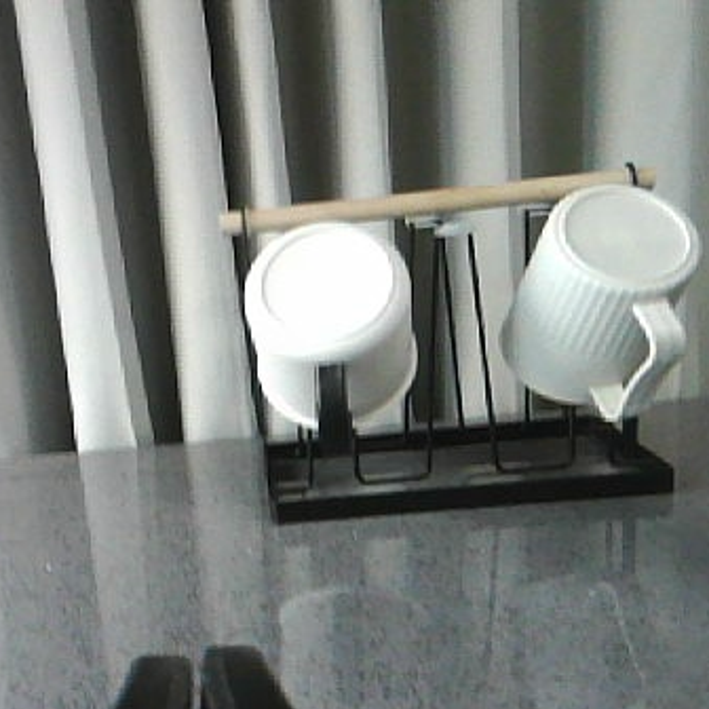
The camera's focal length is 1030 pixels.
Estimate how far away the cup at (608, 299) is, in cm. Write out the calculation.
True size ≈ 11.6 cm
Edge pixels: (570, 401), (648, 192)
Apparent size = √((648 − 570)² + (401 − 192)²) = 223 px
Distance from the camera = focal length × true size ÷ apparent size = 1030 × 11.6 ÷ 223 = 53.6 cm
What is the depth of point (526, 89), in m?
0.72
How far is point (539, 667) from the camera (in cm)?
40.9
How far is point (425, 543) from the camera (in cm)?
54.5
